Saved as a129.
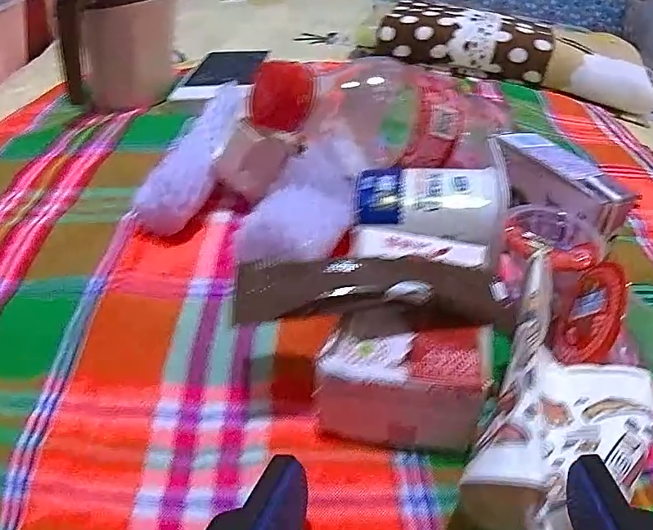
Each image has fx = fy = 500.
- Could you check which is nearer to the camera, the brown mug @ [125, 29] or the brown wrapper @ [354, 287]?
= brown wrapper
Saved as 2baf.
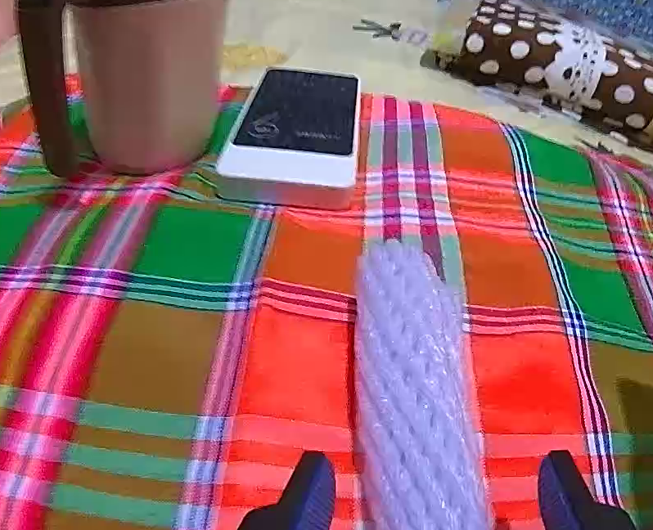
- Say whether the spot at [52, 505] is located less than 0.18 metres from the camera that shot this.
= Yes.
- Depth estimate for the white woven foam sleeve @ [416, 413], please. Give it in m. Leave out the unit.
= 0.135
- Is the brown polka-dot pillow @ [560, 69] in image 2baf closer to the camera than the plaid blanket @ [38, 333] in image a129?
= No.
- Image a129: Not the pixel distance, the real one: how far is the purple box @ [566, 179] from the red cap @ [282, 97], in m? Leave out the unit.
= 0.124
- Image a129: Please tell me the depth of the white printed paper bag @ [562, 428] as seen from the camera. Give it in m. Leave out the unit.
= 0.132
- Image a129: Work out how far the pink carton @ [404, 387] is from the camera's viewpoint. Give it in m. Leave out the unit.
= 0.136
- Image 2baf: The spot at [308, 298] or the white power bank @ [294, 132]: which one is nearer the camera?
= spot at [308, 298]
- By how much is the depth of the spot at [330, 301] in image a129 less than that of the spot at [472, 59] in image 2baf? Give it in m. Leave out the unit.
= 0.452
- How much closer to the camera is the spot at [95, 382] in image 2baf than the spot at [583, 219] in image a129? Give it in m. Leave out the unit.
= 0.038
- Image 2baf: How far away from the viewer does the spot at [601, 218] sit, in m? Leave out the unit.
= 0.252
